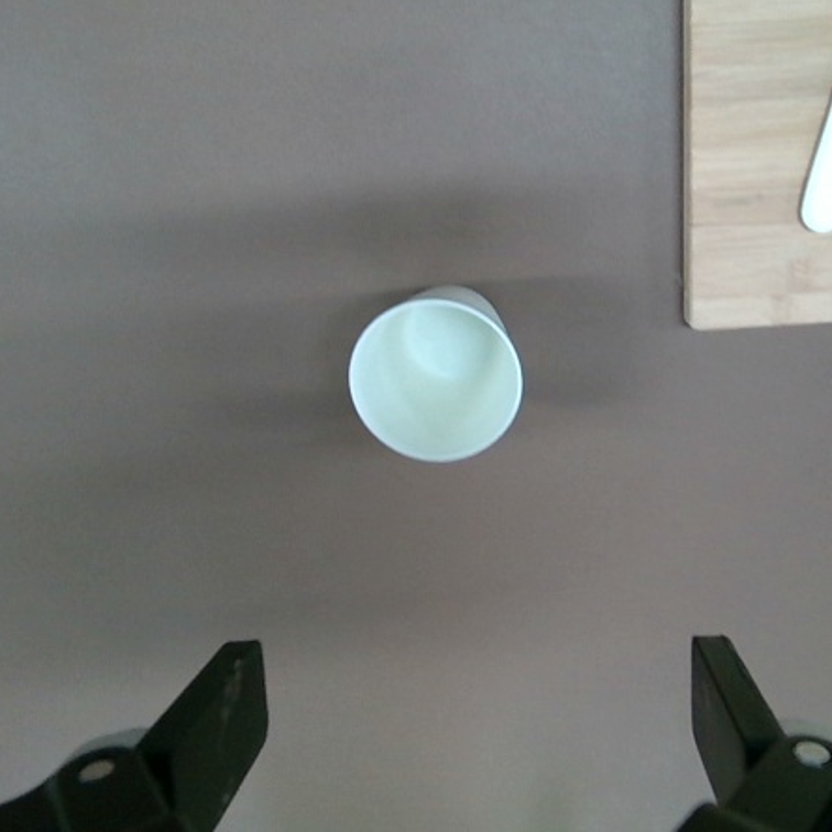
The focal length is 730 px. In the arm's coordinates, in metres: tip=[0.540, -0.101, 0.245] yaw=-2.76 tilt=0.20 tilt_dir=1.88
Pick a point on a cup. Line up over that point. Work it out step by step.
Cup: pixel (435, 364)
Where the gripper would land: (502, 385)
Offset right in the image ≈ -0.038 m
Offset up in the image ≈ -0.004 m
Image right, in the arm's axes = (cos(yaw), sin(yaw)) = (cos(-2.76), sin(-2.76)) = (-0.928, -0.372)
Image up, in the arm's axes = (-sin(yaw), cos(yaw)) = (0.372, -0.928)
Move = offset right · image right + offset up · image up = -0.038 · (-0.928, -0.372) + (-0.004) · (0.372, -0.928) = (0.034, 0.018) m
New position = tip + move = (0.540, -0.101) + (0.034, 0.018) = (0.574, -0.083) m
Length of the move = √(0.034² + 0.018²) = 0.038 m
Lined up before the move (within 0.02 m)? 0.038 ≥ 0.02, so no
